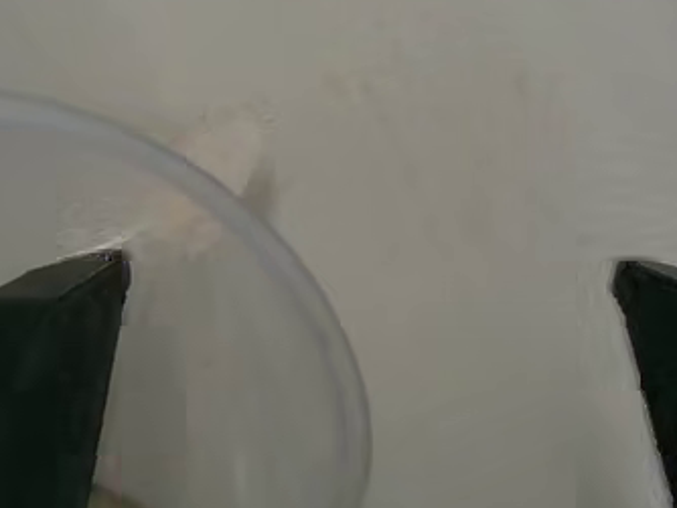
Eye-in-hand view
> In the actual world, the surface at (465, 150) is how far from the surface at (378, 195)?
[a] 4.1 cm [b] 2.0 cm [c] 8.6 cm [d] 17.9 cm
a
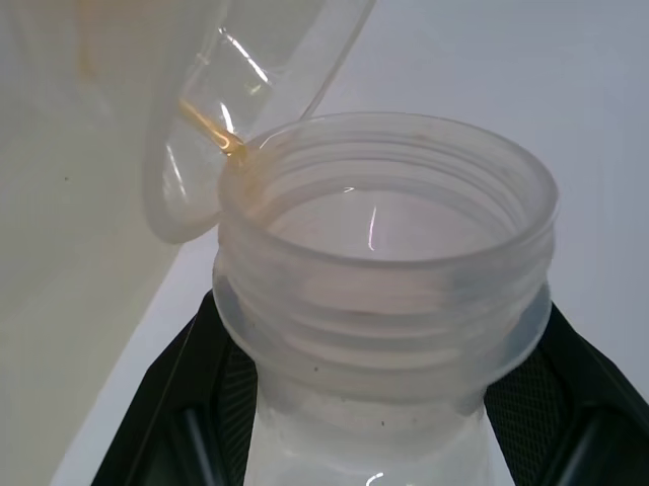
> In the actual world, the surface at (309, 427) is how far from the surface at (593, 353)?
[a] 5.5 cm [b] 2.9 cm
a
